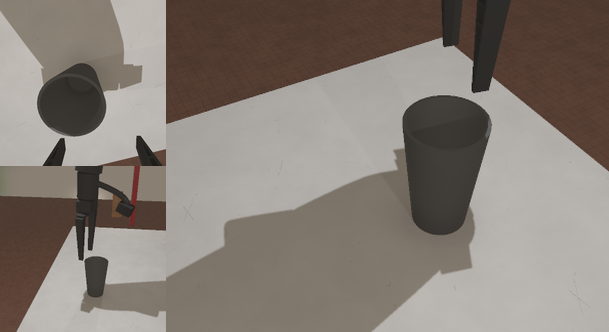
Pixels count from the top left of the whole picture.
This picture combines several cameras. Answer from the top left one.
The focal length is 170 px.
To be level with the cup seen at column 72, row 101, the gripper must still advance 4 in.
With respect to the fingers, the cup seen at column 72, row 101 is located on the left.
